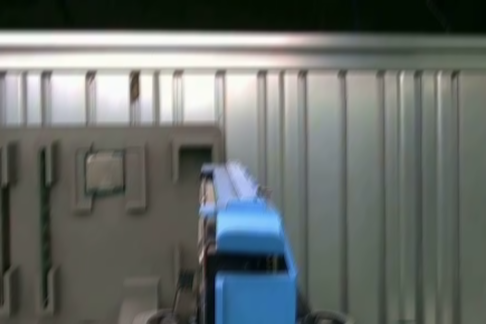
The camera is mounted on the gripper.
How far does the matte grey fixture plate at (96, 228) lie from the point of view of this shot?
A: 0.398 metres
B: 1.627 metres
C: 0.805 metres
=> A
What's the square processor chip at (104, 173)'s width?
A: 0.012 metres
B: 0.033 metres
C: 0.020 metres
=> B
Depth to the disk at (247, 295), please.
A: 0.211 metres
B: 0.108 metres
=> B
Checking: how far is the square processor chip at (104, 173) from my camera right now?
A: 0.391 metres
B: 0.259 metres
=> A
